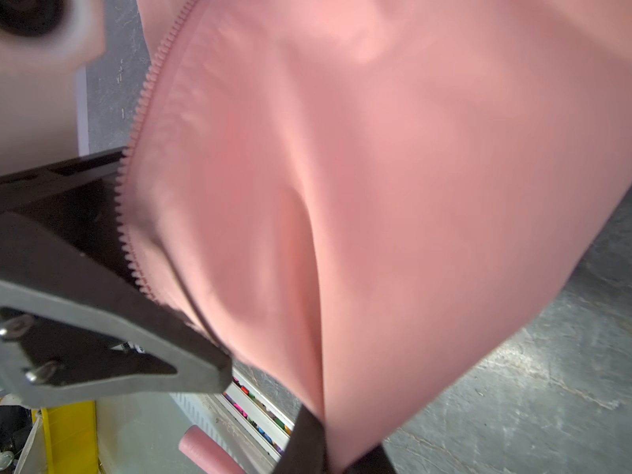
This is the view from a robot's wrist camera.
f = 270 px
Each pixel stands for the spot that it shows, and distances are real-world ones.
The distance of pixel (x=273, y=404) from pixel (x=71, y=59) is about 0.295 m.
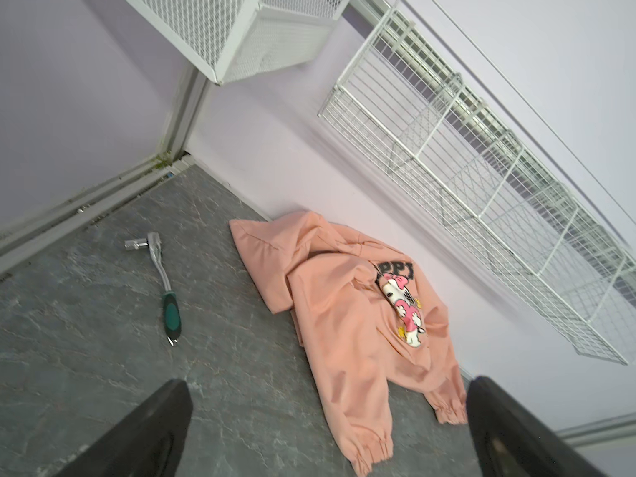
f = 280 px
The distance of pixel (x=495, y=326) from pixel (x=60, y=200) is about 0.838 m.
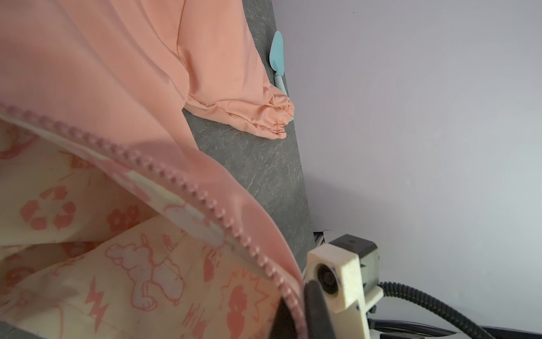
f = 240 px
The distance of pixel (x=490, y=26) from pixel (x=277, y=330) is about 0.692 m.
